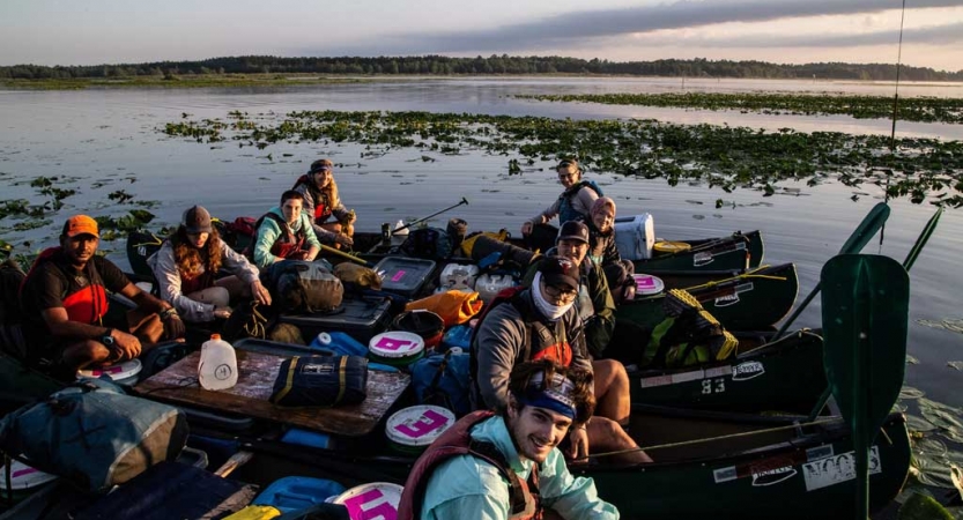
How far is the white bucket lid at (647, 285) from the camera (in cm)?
730.5
